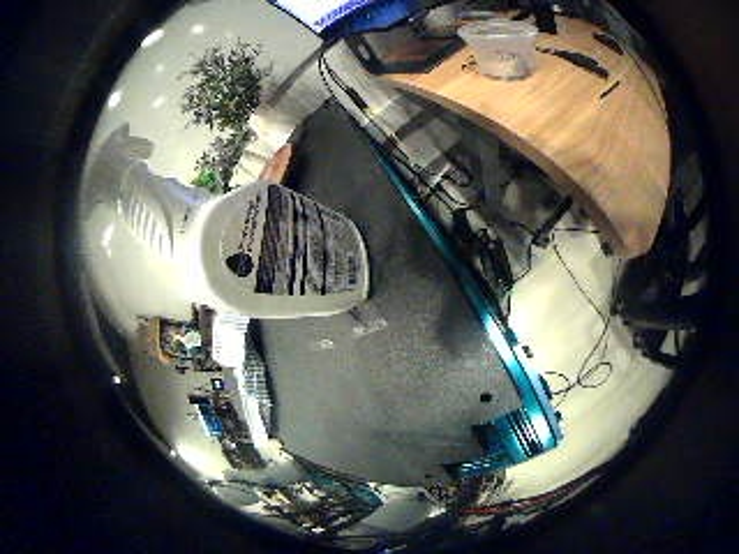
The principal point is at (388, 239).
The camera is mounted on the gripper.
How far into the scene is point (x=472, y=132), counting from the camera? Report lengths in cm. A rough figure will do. 36
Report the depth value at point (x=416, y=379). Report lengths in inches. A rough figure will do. 5
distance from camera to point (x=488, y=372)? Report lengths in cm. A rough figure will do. 10
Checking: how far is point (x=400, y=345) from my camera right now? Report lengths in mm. 136
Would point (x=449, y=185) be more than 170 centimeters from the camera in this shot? no
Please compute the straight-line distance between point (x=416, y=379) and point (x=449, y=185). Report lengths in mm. 1073
